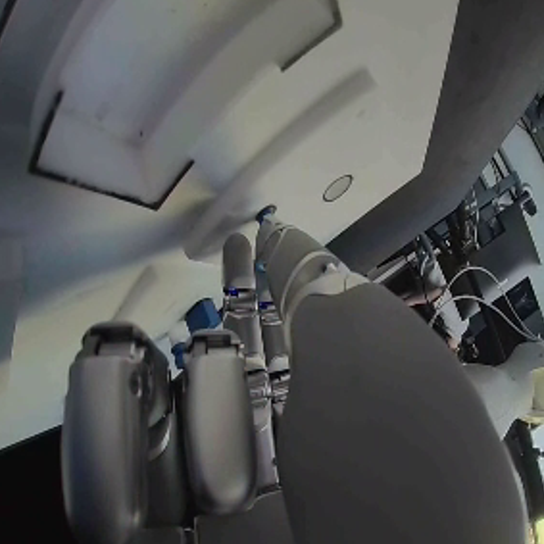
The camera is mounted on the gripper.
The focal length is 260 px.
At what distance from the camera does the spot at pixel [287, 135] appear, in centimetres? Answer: 10.9 centimetres.
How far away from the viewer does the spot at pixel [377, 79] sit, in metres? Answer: 0.106 metres.
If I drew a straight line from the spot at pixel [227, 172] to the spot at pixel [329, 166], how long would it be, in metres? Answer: 0.058 metres.
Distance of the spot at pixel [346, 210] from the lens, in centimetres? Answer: 21.4 centimetres.
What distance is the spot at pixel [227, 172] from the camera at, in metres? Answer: 0.114 metres.
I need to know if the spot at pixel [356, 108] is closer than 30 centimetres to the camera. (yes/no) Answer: Yes.
